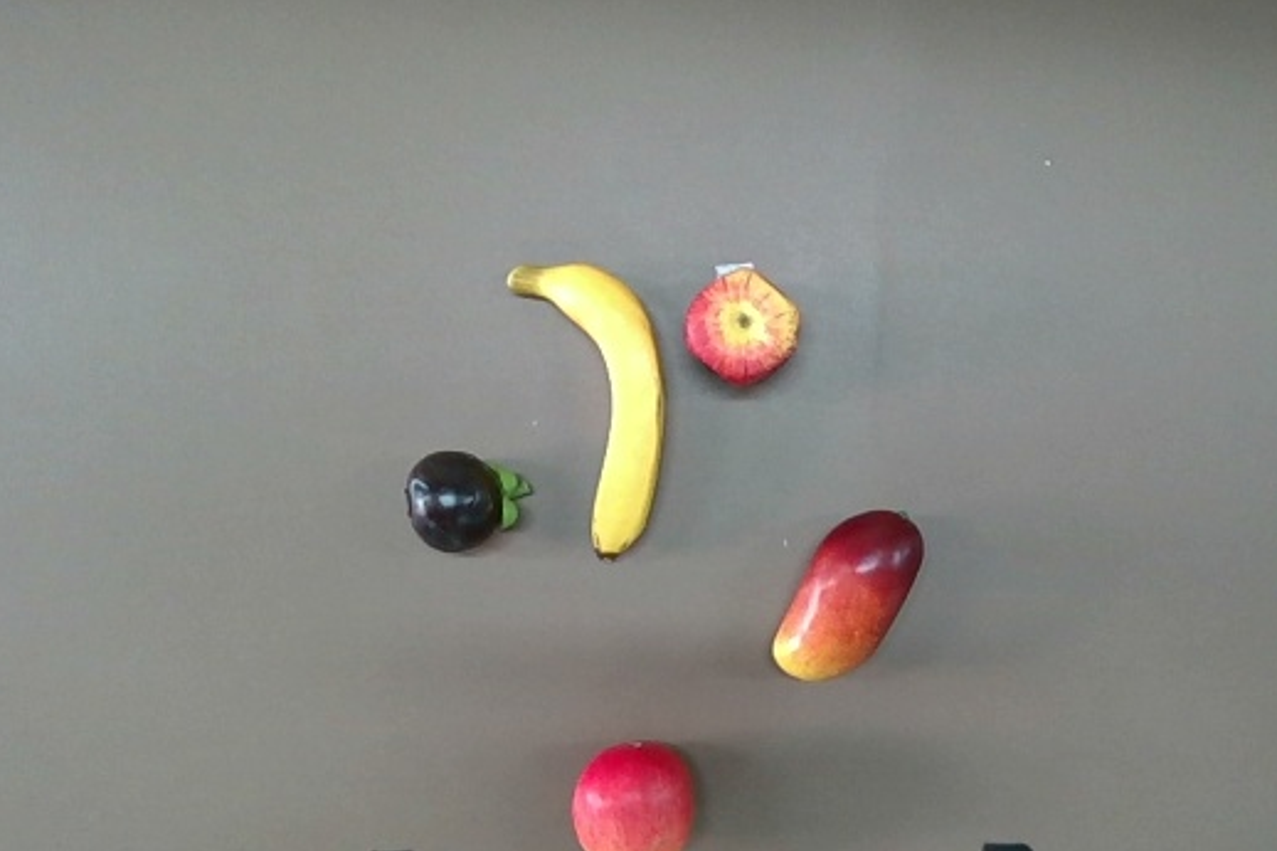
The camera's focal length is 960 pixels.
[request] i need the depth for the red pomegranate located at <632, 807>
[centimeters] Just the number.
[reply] 57.8
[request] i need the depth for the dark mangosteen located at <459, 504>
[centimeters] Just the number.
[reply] 57.4
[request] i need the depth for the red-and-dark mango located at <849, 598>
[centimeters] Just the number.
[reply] 58.0
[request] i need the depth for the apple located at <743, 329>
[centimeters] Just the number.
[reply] 56.5
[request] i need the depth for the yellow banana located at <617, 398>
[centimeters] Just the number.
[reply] 59.1
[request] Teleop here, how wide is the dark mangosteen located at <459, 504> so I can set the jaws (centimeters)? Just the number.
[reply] 6.6
